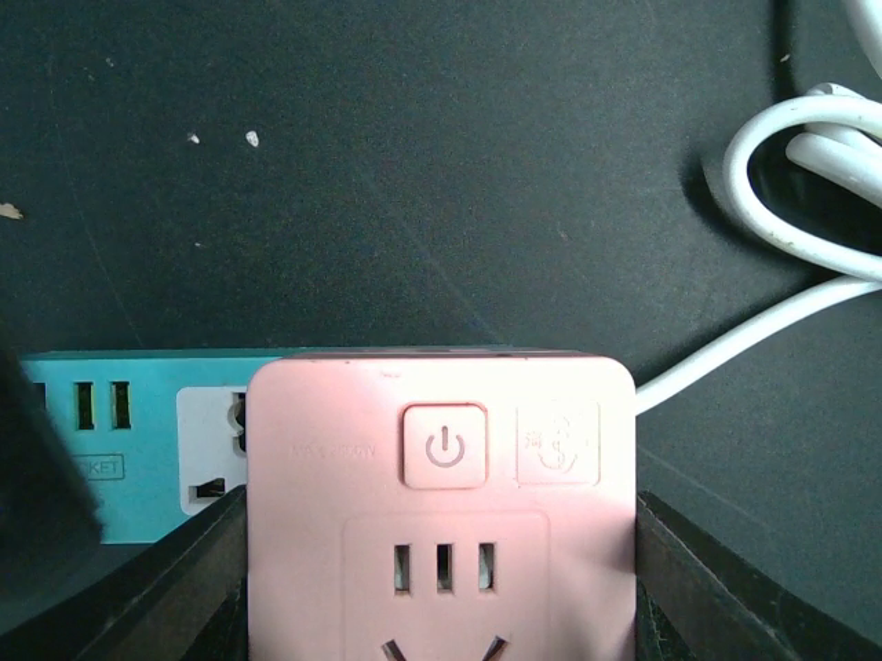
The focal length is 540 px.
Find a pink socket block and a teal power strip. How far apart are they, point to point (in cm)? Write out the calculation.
Pink socket block: at (441, 510), depth ≈ 8.0 cm
Teal power strip: at (138, 441), depth ≈ 14.1 cm
Difference across the image ≈ 8.0 cm
Depth difference = 14.1 − 8.0 = 6.1 cm
Total distance = √(difference across the image² + depth difference²) = √(8.0² + 6.1²) = 10.1 cm
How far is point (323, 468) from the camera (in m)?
0.080
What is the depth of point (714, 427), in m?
0.174
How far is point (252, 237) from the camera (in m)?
0.166
